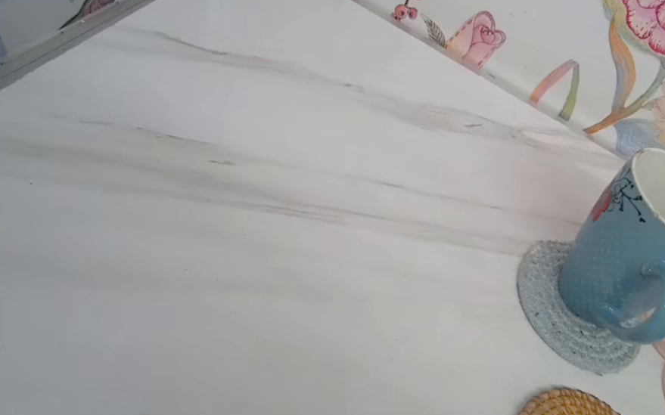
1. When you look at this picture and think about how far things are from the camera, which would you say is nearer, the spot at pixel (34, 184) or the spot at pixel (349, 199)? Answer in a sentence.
Pretty sure it's the spot at pixel (34, 184).
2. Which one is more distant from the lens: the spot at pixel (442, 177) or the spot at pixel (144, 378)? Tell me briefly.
the spot at pixel (442, 177)
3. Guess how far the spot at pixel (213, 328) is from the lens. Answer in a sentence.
The depth is 28 centimetres.
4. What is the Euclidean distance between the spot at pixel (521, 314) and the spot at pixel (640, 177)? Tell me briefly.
Roughly 12 centimetres in a straight line.
